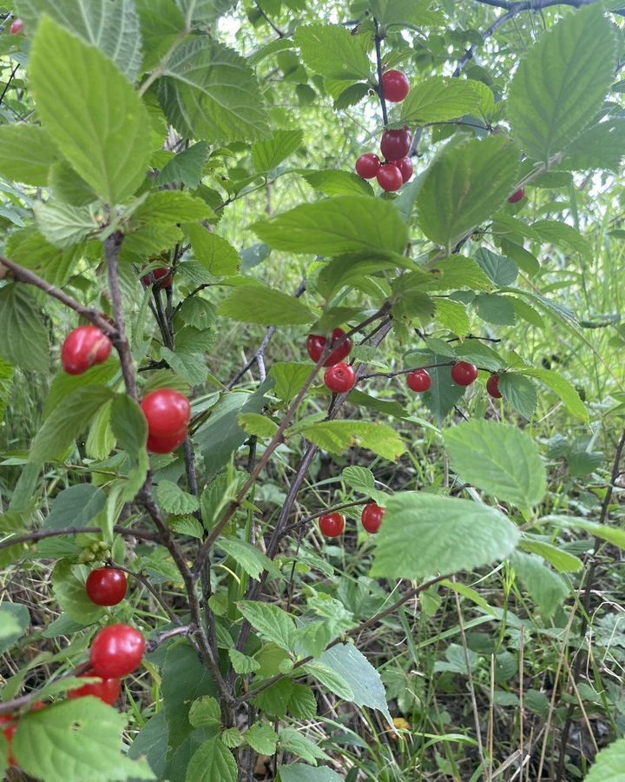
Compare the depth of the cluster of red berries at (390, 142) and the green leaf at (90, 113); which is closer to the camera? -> That would be the green leaf.
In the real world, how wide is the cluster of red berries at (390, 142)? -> 2.1 centimetres wide.
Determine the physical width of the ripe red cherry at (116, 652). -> About 1.3 centimetres across.
